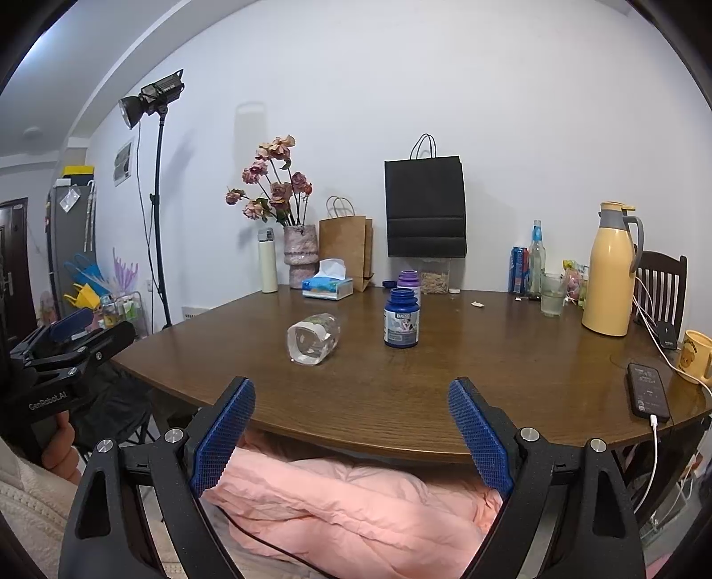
Stitching this image onto the right end of a panorama, would the cup sit nearer the stitch line than the far edge?
no
Suppose a toy car drives from the cup straight to the photo's left side. Does it have to cross the middle of the photo?
yes
